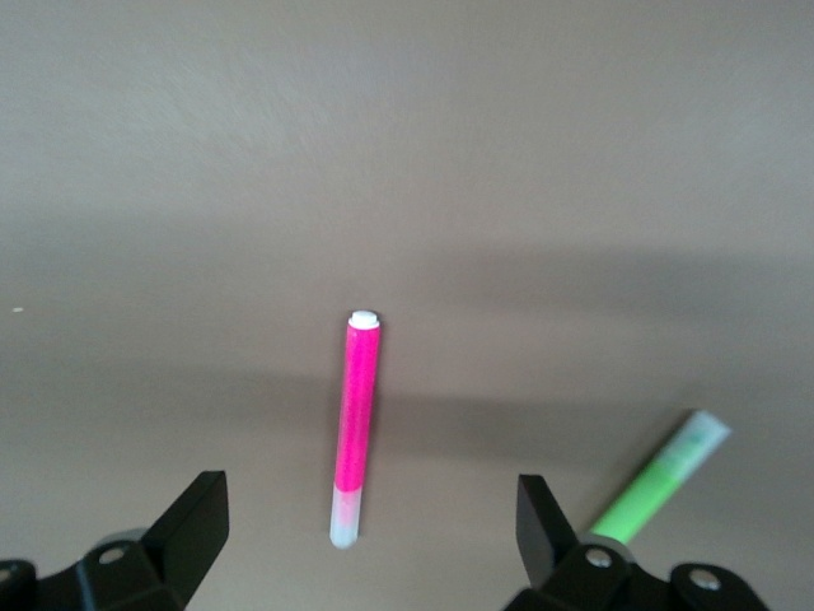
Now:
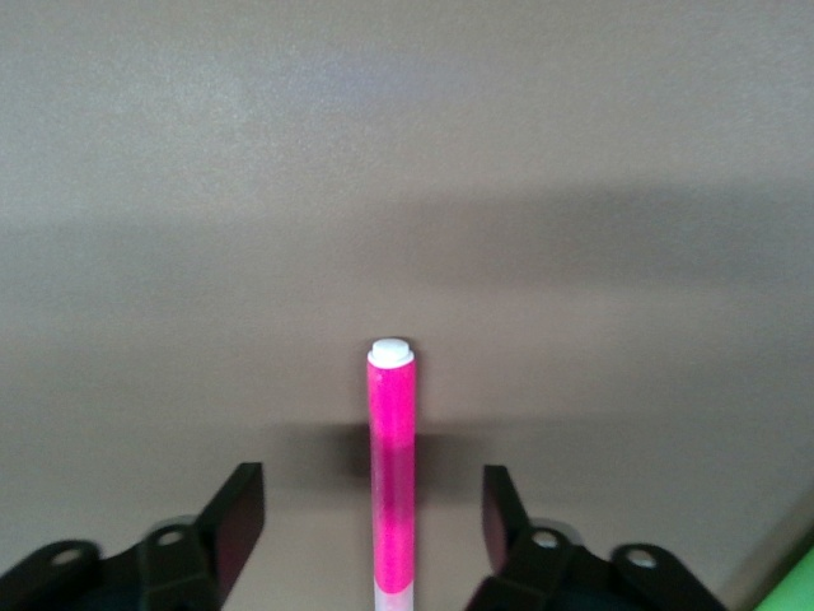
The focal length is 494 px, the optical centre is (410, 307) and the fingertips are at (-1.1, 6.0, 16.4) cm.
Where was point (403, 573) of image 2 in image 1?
[355, 479]
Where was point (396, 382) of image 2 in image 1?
[365, 340]
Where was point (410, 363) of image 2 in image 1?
[376, 328]
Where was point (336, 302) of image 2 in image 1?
[332, 282]
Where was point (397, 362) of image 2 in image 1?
[367, 326]
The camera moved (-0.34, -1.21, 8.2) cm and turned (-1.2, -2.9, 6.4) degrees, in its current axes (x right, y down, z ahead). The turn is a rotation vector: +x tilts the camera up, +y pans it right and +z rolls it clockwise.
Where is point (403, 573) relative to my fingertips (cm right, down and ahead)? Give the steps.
In image 1: (355, 479)
Lens distortion: small
With the camera's turn undone = (355, 479) rotated by (1.2, 2.9, -6.4) degrees = (399, 471)
Shift in y = 471 - 573 = -102 px
Pixels from centre = 471 - 307 = 164 px
Depth = (focal length * move down - pixels from centre * move ahead) / shift = (494 * (-1.21) - 164 * 8.2) / (-102) = (-597.74 - 1344.8) / (-102) = -1942.54 / (-102) = 19.0 cm
Right of the camera = (x - centre x) * depth / focal length = (403 - 410) * 19.0 / 494 = -0.3 cm
Down from the camera = (y - centre y) * depth / focal length = (573 - 307) * 19.0 / 494 = 10.2 cm
From the fingertips = (right, down, depth) - fingertips = (-0.3, 10.2, 19.0) - (-1.1, 6.0, 16.4) = (0.8, 4.2, 2.6) cm
If I closed now, would that point be between the fingertips? no
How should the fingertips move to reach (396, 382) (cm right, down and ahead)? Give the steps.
In image 1: (365, 340)
Lens distortion: small
With the camera's turn undone = (365, 340) rotated by (1.2, 2.9, -6.4) degrees = (393, 333)
Shift in y = 333 - 382 = -49 px
Pixels from centre = 333 - 307 = 26 px
Depth = (focal length * move down - pixels from centre * move ahead) / shift = (494 * (-1.21) - 26 * 8.2) / (-49) = (-597.74 - 213.2) / (-49) = -810.94 / (-49) = 16.5 cm
Right of the camera = (x - centre x) * depth / focal length = (396 - 410) * 16.5 / 494 = -0.5 cm
Down from the camera = (y - centre y) * depth / focal length = (382 - 307) * 16.5 / 494 = 2.5 cm
From the fingertips = (right, down, depth) - fingertips = (-0.5, 2.5, 16.5) - (-1.1, 6.0, 16.4) = (0.6, -3.5, 0.1) cm
If I closed now, would that point be between the fingertips? no
